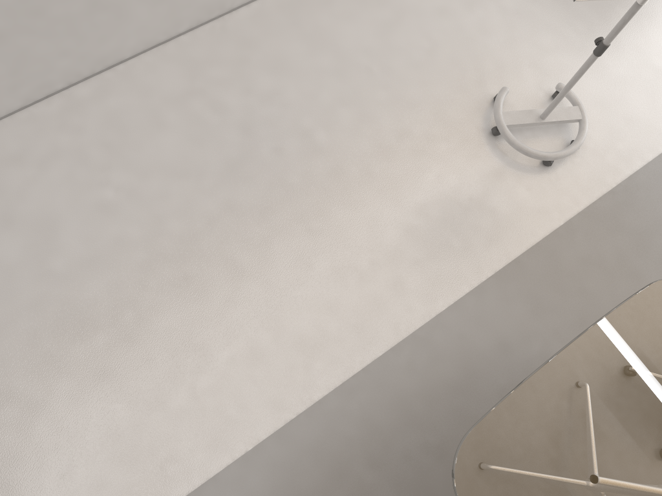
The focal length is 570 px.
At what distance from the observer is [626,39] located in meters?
3.61

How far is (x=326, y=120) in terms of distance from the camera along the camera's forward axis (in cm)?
317

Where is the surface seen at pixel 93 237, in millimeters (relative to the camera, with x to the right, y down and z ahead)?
(-1163, -49, 2807)

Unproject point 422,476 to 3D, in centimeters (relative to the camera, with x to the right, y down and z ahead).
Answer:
(42, 104, 261)

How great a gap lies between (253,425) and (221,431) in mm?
145

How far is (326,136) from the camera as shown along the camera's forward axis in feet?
10.3

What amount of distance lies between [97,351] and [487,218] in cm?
207

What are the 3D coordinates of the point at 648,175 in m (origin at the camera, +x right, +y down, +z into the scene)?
(1.82, -0.42, 3.28)

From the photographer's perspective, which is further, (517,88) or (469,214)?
(517,88)

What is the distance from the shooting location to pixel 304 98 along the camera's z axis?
3203 mm

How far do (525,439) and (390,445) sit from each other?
0.79 meters

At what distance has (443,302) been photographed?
2.90 m

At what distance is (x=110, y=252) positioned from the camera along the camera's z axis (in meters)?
2.79

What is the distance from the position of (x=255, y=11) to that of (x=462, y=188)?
159 centimetres

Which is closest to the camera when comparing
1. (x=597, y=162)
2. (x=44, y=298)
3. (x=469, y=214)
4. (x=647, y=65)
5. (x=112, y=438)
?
(x=112, y=438)

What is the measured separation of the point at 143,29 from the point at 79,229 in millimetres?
1125

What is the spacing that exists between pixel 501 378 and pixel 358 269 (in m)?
0.88

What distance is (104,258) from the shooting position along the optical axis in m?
2.78

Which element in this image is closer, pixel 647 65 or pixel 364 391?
pixel 364 391

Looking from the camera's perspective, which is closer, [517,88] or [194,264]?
[194,264]

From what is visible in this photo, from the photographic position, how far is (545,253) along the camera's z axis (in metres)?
3.05

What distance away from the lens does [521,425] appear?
6.62 feet

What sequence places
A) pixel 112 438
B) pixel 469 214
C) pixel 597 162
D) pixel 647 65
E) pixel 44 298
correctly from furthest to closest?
pixel 647 65, pixel 597 162, pixel 469 214, pixel 44 298, pixel 112 438
